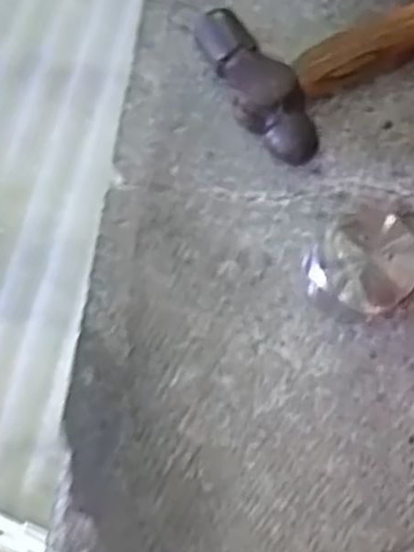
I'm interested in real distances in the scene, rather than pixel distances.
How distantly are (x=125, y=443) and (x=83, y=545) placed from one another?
31mm

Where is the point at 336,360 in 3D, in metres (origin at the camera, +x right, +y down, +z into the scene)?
(0.042, 0.027, 0.235)

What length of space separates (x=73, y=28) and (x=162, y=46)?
9.0cm

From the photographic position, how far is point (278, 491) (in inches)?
8.83

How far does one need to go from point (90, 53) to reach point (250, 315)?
167mm

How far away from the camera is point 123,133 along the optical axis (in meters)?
0.261

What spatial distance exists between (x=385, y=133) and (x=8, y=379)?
172 mm

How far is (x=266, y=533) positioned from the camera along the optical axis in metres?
0.221

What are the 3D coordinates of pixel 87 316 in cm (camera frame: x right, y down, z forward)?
(-3.9, 1.3, 24.0)

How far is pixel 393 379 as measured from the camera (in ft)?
0.771

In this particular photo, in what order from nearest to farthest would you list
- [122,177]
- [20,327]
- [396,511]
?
[396,511], [122,177], [20,327]

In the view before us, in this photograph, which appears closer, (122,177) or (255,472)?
(255,472)

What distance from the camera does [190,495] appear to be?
224 millimetres

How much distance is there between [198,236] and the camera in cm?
24.8

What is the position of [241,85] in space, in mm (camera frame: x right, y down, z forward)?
(12, -66, 244)

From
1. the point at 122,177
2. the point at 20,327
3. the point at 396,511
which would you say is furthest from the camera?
the point at 20,327

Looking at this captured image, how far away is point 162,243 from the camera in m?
0.246

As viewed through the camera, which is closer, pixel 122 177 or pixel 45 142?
pixel 122 177

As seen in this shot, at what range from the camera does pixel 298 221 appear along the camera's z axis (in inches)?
9.85

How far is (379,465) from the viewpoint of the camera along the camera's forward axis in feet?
0.745

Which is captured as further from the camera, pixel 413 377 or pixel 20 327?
pixel 20 327

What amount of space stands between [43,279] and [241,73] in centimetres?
11.9

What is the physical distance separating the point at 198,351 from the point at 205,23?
119mm
